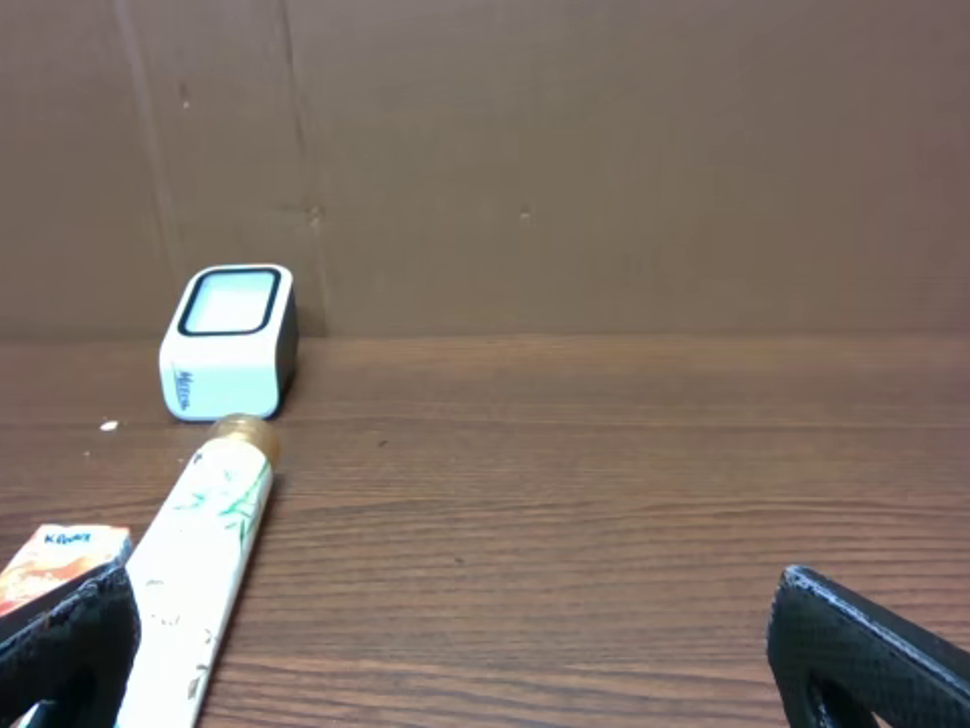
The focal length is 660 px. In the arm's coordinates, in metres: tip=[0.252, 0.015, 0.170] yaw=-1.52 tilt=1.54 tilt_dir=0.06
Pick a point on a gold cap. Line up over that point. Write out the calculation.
Gold cap: pixel (245, 427)
Spot straight below the gripper: below the picture
Offset right in the picture: about -0.141 m
Offset up in the picture: about 0.289 m
Picture right, in the arm's axes = (cos(yaw), sin(yaw)) = (cos(-1.52), sin(-1.52)) = (0.051, -0.999)
Picture up, in the arm's axes = (-sin(yaw), cos(yaw)) = (0.999, 0.051)
Move = offset right * picture right + offset up * picture up = -0.141 * (0.051, -0.999) + 0.289 * (0.999, 0.051) = (0.282, 0.156) m
Target = tip + move = (0.252, 0.015) + (0.282, 0.156) = (0.534, 0.171) m
Length of the move = sqrt(0.282^2 + 0.156^2) = 0.322 m
Lined up before moving (within 0.02 m)? 0.322 >= 0.02, so no
